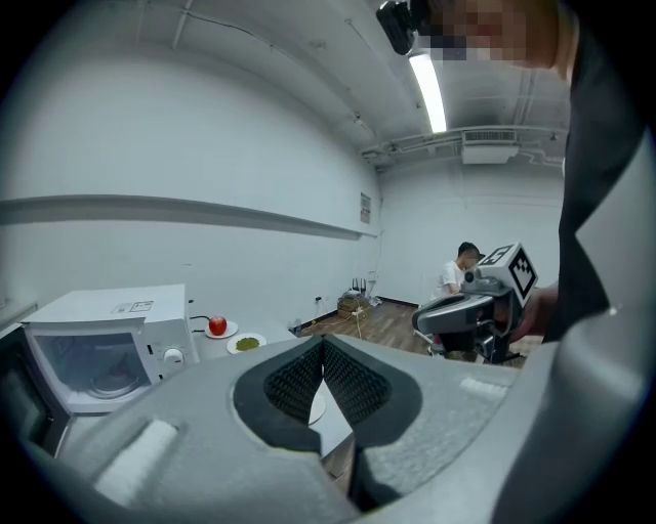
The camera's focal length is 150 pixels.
real distance the apple at column 217, row 325 to pixel column 386, row 301 = 3.35 m.
range to pixel column 445, row 197 = 2.48 m.
d(pixel column 281, row 129, pixel column 355, row 166) = 1.55 m.
distance camera to pixel column 340, row 221 = 2.29 m.
